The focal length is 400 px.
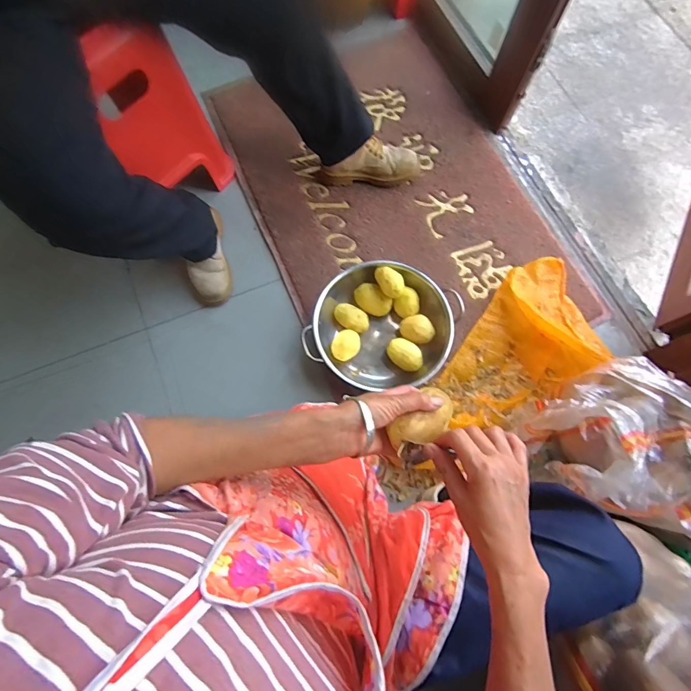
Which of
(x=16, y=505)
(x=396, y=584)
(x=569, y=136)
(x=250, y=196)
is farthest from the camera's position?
(x=569, y=136)

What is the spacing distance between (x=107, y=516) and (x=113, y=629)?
0.370 ft

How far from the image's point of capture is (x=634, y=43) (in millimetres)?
1427

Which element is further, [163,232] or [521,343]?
[521,343]

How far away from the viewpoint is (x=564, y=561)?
0.45 m

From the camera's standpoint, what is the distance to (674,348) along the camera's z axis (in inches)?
34.58

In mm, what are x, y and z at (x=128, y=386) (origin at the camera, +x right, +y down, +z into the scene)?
(-537, 101, 989)

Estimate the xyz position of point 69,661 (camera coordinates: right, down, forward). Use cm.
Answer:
(-11.3, 12.9, 16.3)

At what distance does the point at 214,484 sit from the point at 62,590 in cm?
19.4

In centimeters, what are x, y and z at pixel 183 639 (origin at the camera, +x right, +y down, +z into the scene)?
(-7.8, 14.1, 19.1)

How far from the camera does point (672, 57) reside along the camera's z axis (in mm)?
1416

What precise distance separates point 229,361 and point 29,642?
34.61 inches

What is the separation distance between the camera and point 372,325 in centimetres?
96.1

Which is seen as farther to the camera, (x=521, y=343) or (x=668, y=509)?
(x=521, y=343)

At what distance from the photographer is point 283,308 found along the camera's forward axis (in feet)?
3.38

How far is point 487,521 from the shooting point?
1.111 ft

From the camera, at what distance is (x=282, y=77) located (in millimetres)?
815

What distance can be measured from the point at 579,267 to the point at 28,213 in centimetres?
115.8

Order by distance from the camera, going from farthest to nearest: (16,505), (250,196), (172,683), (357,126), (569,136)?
(569,136) → (250,196) → (357,126) → (16,505) → (172,683)

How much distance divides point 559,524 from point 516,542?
17.5 cm

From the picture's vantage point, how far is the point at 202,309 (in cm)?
97.6

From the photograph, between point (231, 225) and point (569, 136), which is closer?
point (231, 225)

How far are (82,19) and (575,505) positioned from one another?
3.266 feet
